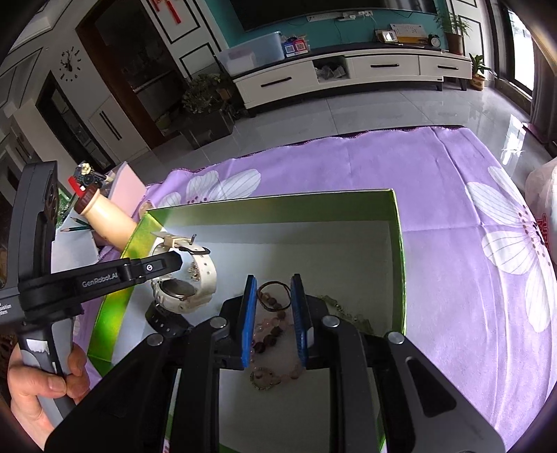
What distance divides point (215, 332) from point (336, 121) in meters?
1.371

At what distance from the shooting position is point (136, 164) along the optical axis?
217.8 cm

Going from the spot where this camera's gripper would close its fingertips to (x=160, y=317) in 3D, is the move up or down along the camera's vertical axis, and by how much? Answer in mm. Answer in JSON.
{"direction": "down", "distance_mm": 45}

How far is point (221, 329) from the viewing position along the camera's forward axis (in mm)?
73

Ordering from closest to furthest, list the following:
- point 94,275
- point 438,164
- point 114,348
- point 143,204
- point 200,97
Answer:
point 94,275, point 114,348, point 438,164, point 143,204, point 200,97

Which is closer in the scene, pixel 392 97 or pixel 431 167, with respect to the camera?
pixel 431 167

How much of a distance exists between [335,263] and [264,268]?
0.072 m

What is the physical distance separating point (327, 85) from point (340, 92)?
13.9 centimetres

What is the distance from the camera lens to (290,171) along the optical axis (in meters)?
0.305

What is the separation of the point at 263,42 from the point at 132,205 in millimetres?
1412

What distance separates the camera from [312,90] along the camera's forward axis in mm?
1356

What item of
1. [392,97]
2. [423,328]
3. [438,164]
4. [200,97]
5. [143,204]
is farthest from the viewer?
[200,97]

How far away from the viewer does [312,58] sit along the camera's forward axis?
1147 millimetres

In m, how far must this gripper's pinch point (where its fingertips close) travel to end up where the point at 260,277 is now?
0.088

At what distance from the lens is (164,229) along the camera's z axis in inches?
10.50

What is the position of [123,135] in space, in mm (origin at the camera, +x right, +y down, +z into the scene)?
(-1908, -1144, 2009)

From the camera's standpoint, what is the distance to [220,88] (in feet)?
4.771

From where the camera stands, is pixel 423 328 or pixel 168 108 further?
pixel 168 108

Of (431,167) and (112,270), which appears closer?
(112,270)

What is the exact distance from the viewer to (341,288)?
0.583ft

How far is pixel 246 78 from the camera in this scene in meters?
1.299

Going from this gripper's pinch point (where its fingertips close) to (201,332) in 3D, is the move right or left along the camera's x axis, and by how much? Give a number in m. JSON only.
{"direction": "left", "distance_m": 0.028}

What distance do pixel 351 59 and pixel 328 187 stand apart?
1484 mm

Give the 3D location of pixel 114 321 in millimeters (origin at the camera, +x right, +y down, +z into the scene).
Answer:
(-190, 111, 181)

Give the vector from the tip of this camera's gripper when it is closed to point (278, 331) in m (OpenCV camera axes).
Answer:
(0.002, 0.054, 0.042)

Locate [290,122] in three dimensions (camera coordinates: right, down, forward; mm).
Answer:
(103, -715, 1351)

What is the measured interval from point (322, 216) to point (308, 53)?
1.626 meters
